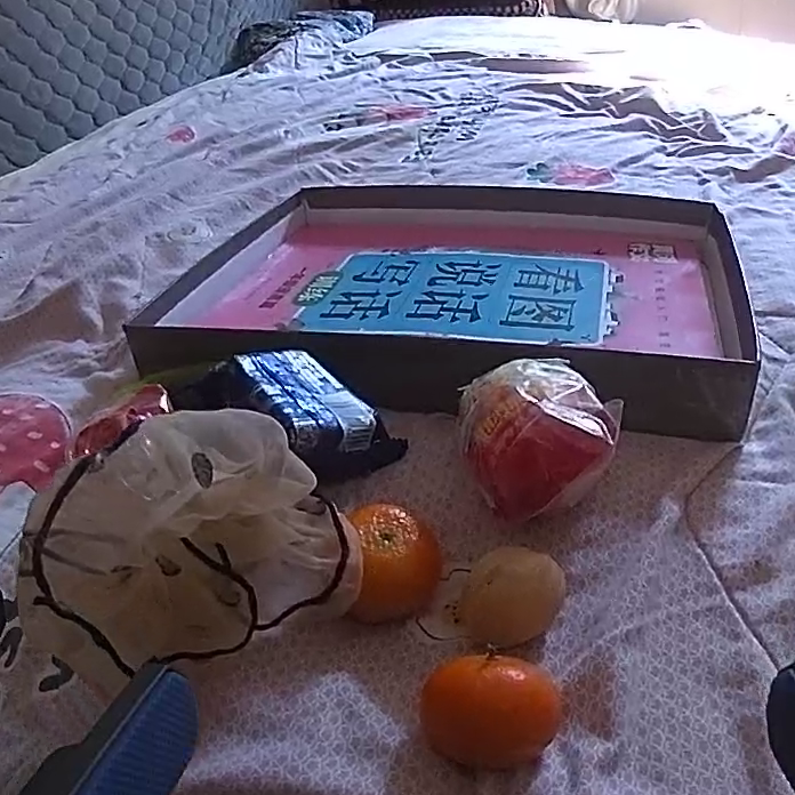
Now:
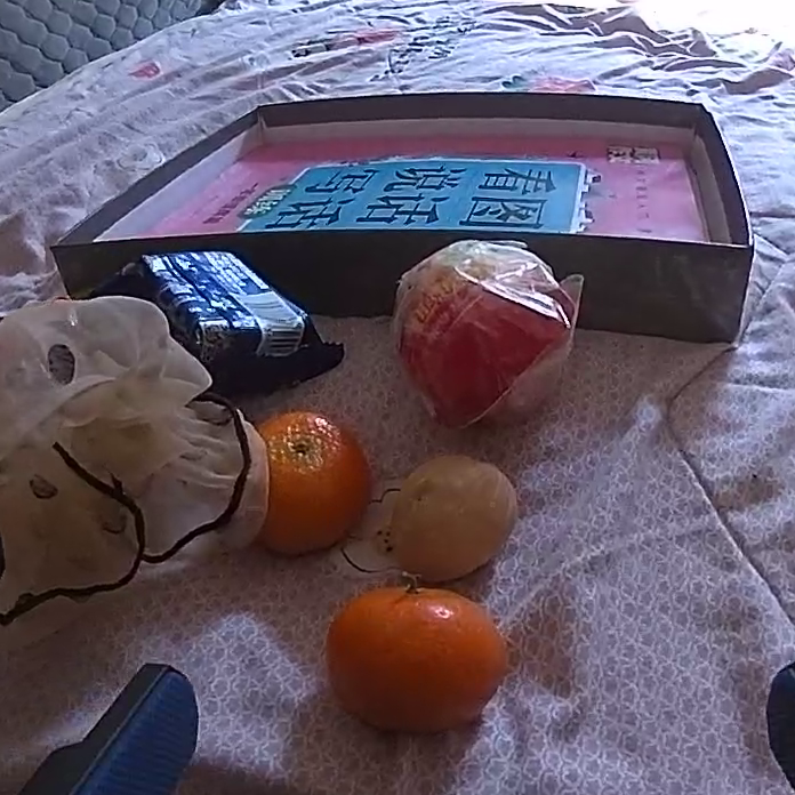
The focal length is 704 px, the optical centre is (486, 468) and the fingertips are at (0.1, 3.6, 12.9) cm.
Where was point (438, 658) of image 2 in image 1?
[513, 710]
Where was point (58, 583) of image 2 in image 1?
[182, 647]
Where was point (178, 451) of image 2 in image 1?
[287, 539]
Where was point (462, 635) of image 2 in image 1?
[530, 693]
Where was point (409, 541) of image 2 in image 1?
[478, 615]
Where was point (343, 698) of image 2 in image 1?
[433, 742]
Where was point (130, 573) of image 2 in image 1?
[245, 641]
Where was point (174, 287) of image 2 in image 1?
[265, 388]
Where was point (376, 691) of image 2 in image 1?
[462, 737]
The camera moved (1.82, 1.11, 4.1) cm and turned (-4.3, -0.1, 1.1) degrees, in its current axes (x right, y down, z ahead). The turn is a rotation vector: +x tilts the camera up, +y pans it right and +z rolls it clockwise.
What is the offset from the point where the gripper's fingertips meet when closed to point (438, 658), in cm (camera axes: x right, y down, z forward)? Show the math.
Same point in image 1: (513, 710)
Lens distortion: small
Corrected for the turn = (513, 710) rotated by (4.3, 0.1, -1.1) degrees = (518, 652)
Parallax in x = 518 - 438 = 80 px
Pixels from centre = 518 - 486 = 32 px
Depth = (focal length * move right - pixels from centre * move ahead) / parallax = (704 * 1.82 - 32 * 4.1) / 80 = (1281.28 - 131.2) / 80 = 1150.08 / 80 = 14.4 cm
Right of the camera = (x - centre x) * depth / focal length = (438 - 486) * 14.4 / 704 = -1.0 cm
Down from the camera = (y - centre y) * depth / focal length = (658 - 468) * 14.4 / 704 = 3.9 cm
Offset = (right, down, depth) - fingertips = (-1.0, 3.9, 14.4) - (0.1, 3.6, 12.9) = (-1.1, 0.3, 1.5) cm
Between the fingers? maybe
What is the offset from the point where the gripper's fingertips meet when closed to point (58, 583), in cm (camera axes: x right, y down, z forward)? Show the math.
Same point in image 1: (182, 647)
Lens distortion: too large to triangulate
Depth by eye ≈ 14.8 cm
Right of the camera ≈ -10.5 cm
Down from the camera ≈ 2.8 cm
Offset = (right, down, depth) - fingertips = (-10.5, 2.8, 14.8) - (0.1, 3.6, 12.9) = (-10.6, -0.8, 1.9) cm
Between the fingers? no
